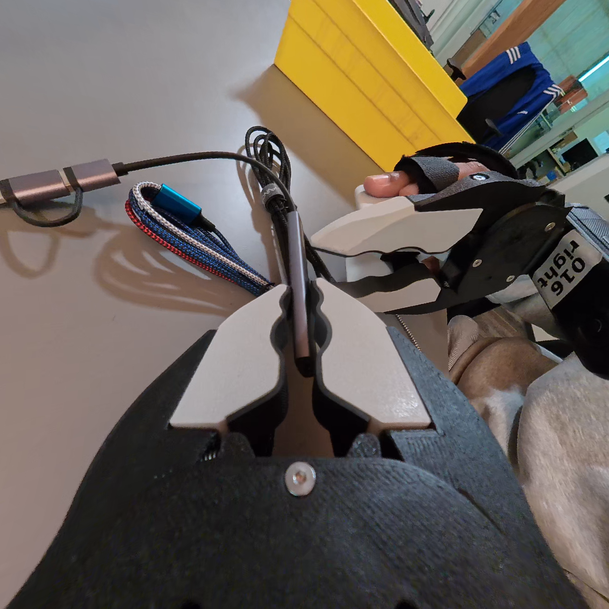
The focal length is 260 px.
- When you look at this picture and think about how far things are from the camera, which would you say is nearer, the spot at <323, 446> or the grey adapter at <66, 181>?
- The grey adapter at <66, 181>
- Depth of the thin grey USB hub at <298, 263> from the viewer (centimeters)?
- Roughly 13.8 cm
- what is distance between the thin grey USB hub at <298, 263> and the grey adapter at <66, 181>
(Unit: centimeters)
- Roughly 12.9 cm
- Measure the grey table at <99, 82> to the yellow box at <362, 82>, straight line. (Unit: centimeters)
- Roughly 28.2 cm
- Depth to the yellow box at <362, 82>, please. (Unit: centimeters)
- Roughly 31.8 cm
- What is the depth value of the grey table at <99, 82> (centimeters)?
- Roughly 18.7 cm
